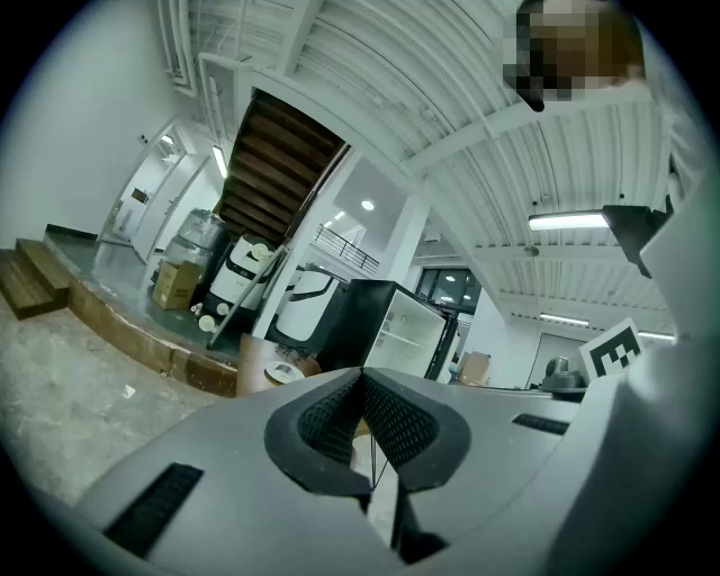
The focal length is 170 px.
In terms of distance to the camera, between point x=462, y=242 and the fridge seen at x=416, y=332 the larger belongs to point x=462, y=242.
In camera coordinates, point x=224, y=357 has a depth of 1.46 meters.
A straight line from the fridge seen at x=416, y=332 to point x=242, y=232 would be 4.07 meters long.
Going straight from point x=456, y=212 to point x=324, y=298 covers 3.07 meters.
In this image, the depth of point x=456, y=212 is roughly 3.07 meters.
